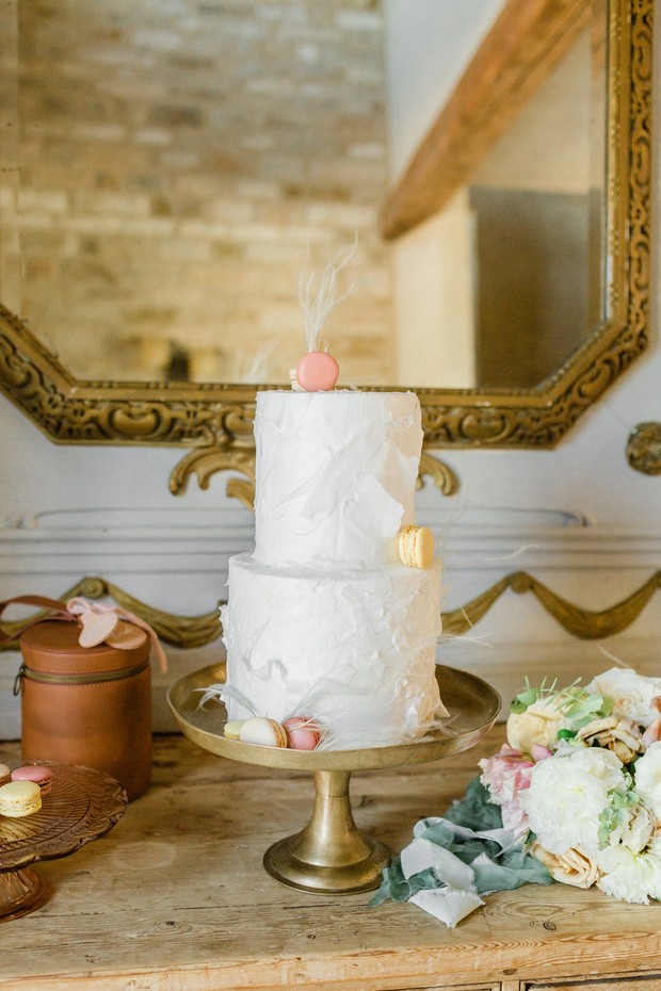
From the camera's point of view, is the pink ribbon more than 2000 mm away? no
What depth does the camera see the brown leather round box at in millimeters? 1130 mm
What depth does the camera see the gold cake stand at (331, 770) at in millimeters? 977 mm
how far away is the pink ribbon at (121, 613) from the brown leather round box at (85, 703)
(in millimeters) 93 mm
